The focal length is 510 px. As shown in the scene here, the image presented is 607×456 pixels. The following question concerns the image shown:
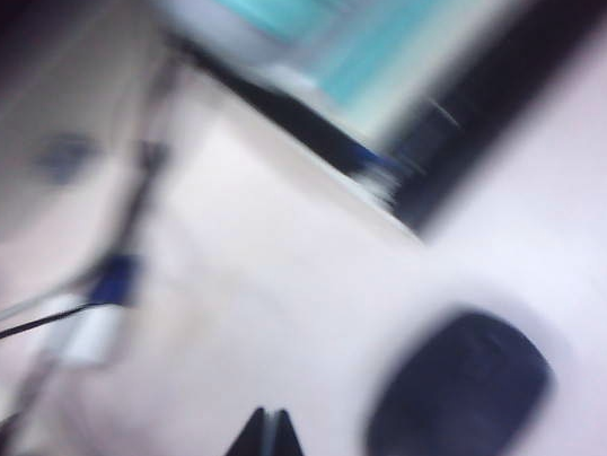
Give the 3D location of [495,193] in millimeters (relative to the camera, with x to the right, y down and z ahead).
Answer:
(106, -19, 280)

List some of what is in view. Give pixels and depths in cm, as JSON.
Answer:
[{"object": "mouse", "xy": [459, 399], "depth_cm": 22.7}]

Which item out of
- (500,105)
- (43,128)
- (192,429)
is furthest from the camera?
(43,128)

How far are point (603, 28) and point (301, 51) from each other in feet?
0.60

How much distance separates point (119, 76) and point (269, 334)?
250 millimetres

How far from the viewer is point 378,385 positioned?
27.2cm

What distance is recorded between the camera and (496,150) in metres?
0.29

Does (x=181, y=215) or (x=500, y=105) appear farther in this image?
(x=181, y=215)

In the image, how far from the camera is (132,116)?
0.41m

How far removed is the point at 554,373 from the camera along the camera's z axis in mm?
240

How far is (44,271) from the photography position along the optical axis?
15.88 inches

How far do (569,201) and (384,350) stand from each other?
12.4cm

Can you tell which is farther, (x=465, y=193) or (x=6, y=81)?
(x=6, y=81)

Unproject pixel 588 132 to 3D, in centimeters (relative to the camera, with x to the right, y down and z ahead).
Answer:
(15.3, -5.1, 27.0)

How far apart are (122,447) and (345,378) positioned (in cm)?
15.2

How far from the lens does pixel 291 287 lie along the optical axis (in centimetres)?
31.3

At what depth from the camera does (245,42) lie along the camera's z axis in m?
0.25

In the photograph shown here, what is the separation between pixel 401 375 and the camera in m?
0.24
